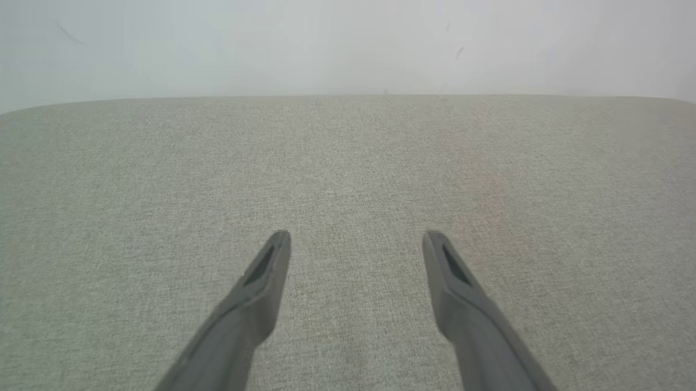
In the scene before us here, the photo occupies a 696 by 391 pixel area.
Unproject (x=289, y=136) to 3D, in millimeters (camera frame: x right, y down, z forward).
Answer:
(-53, -53, 303)

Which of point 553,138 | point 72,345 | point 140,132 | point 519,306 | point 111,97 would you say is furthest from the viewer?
point 111,97

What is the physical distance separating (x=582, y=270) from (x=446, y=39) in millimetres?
424

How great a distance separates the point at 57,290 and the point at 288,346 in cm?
13.7

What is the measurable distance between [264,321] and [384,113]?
0.983 feet

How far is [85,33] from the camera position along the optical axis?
43.3 cm

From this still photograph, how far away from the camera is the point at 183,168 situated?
0.857ft

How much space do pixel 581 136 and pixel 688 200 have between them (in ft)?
0.355

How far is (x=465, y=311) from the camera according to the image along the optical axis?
0.073 meters

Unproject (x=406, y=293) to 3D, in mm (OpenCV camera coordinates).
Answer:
(34, 57, 192)

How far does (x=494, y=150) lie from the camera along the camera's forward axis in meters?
0.306

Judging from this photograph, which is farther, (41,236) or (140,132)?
(140,132)

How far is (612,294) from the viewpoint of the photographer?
0.670ft

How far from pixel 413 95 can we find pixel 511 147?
0.144 meters

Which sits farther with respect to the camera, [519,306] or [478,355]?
[519,306]

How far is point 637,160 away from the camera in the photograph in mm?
318

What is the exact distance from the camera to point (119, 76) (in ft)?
1.560

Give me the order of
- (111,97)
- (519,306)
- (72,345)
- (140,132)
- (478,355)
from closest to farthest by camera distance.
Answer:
(478,355) < (72,345) < (519,306) < (140,132) < (111,97)

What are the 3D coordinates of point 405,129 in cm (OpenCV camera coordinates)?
(5.6, -6.4, 32.5)

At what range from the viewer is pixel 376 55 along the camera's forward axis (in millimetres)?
520

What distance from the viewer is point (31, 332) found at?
0.543 feet

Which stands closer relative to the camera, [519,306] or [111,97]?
[519,306]

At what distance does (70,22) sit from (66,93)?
0.107m
